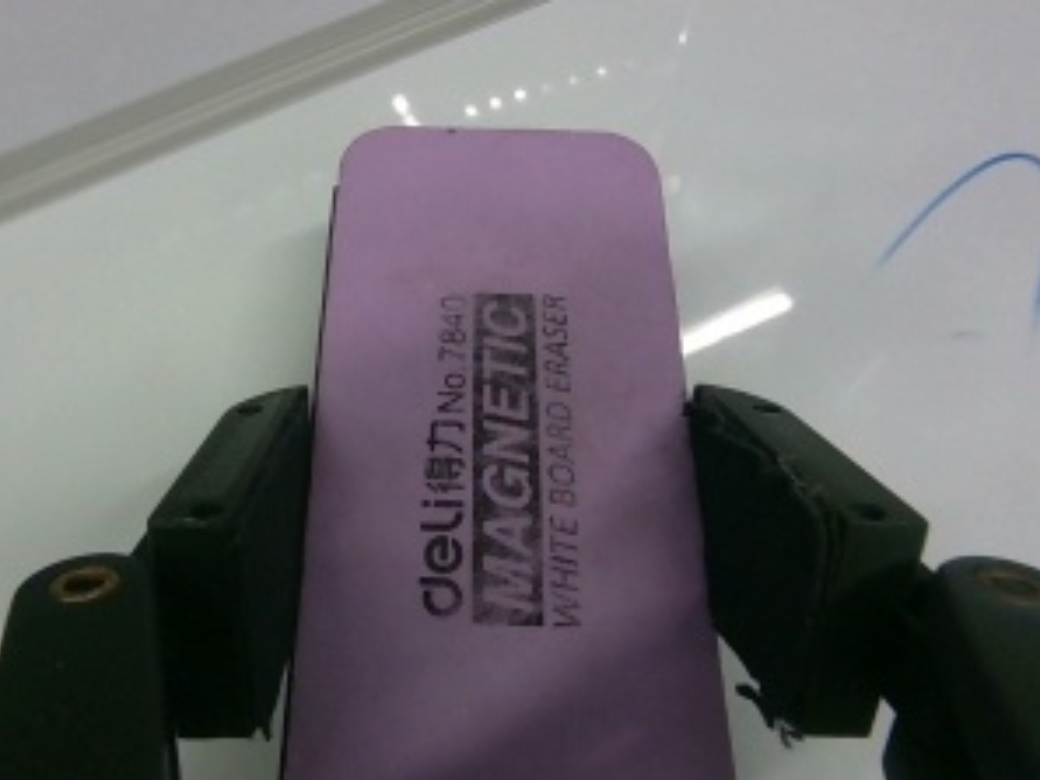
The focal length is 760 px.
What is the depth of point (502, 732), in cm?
7.8
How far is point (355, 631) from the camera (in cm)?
8.1
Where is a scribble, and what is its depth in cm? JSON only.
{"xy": [1027, 159], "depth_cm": 14.9}
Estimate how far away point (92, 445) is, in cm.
13.8
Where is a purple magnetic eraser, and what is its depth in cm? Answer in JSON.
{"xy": [505, 711], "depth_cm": 7.9}
